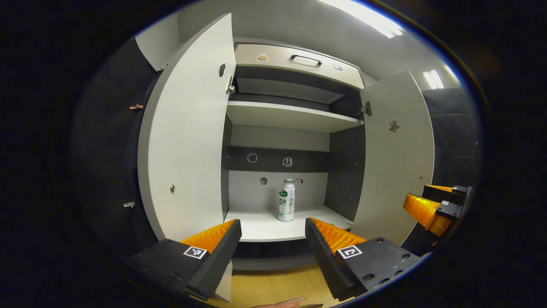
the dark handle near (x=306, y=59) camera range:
37.3 cm
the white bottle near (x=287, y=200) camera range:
49.6 cm
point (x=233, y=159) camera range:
61.9 cm
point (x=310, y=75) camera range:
39.1 cm
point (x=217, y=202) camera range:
29.9 cm
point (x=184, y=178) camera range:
14.6 cm
